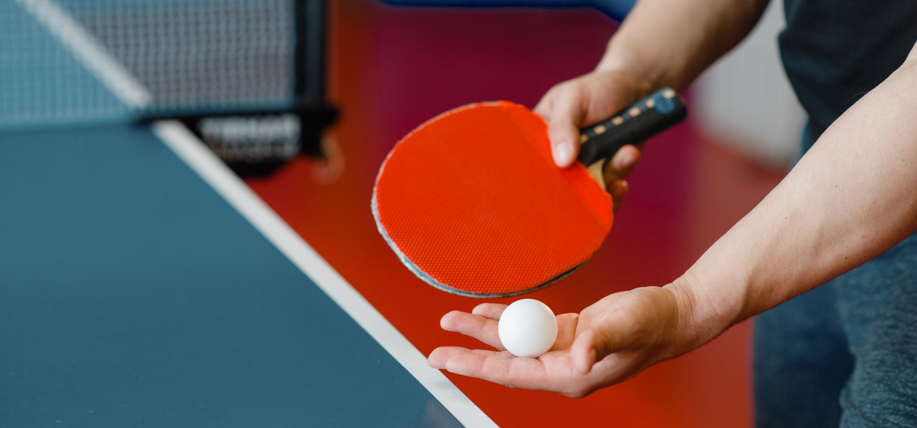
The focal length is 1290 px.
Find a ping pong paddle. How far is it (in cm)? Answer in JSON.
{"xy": [504, 195], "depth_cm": 95.2}
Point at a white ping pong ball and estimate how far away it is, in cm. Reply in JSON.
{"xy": [527, 328], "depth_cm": 82.8}
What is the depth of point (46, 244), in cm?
105.1
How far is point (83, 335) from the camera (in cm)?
89.8
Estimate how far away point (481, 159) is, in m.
0.97
